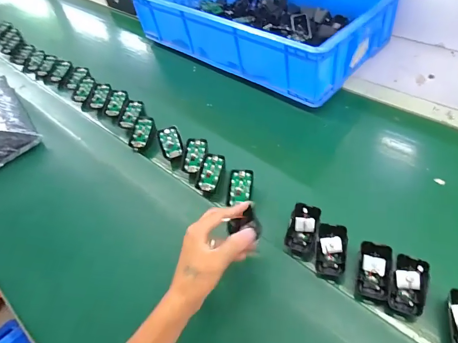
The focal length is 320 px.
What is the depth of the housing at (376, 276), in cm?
44.3
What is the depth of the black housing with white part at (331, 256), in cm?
47.0
